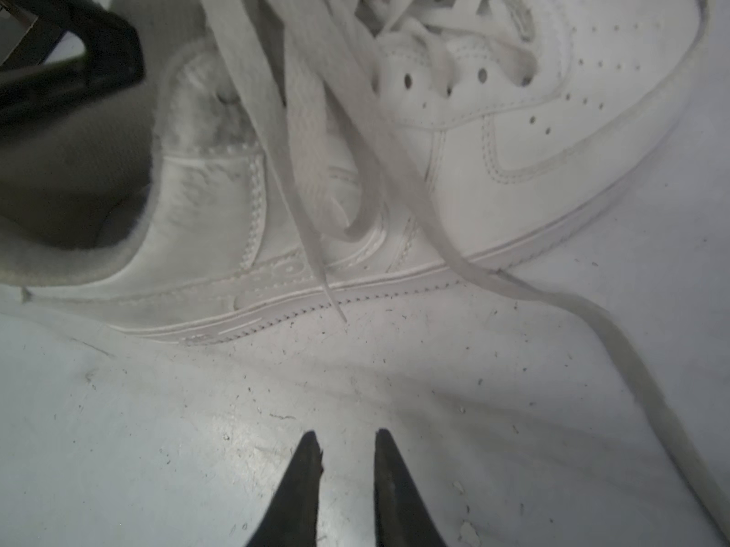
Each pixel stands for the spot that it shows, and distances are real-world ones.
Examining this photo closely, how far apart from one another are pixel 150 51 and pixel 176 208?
0.058 metres

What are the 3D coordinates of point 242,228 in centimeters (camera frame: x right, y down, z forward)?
(-3.7, -1.2, 8.9)

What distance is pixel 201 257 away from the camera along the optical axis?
0.301 ft

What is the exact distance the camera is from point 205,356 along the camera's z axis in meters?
0.160

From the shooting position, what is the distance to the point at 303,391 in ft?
0.482

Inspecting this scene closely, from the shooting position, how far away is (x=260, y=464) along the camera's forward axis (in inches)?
5.56

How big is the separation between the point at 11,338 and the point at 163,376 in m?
0.124

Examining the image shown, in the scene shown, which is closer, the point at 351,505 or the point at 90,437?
the point at 351,505

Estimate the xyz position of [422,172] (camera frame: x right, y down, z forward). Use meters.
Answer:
(0.018, -0.029, 0.096)

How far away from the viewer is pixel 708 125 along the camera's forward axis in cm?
15.1

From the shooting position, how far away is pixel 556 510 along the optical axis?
120 mm

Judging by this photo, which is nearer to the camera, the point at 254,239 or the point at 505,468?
the point at 254,239

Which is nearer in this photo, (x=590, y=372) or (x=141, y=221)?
(x=141, y=221)

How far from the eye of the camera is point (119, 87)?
96 mm

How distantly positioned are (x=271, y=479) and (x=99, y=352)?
0.417 feet

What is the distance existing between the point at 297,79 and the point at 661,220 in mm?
165

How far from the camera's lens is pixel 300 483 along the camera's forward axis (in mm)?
70
